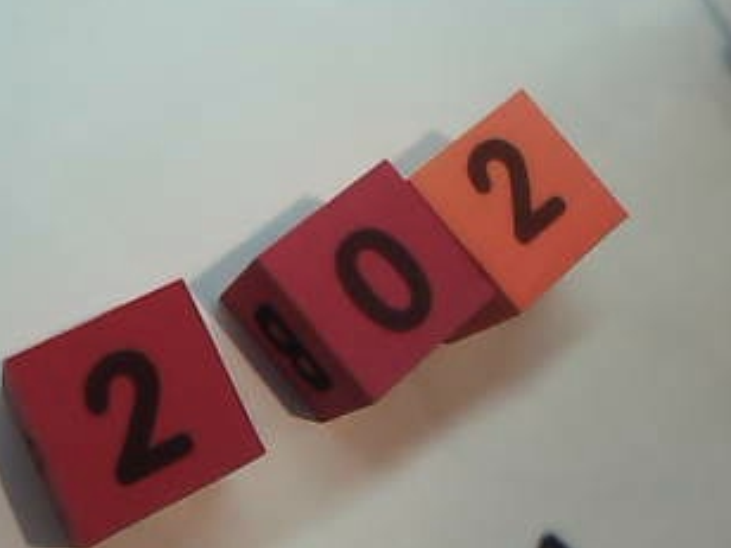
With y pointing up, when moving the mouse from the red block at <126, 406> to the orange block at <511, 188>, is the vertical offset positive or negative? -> Positive.
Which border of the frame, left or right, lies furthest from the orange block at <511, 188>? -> Left.
